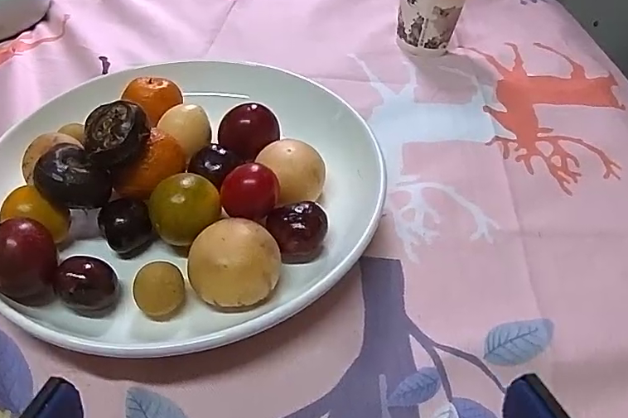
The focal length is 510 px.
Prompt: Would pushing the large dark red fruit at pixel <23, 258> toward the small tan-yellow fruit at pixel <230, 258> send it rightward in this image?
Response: Yes

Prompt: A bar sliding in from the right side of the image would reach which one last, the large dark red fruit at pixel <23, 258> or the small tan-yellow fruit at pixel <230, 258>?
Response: The large dark red fruit

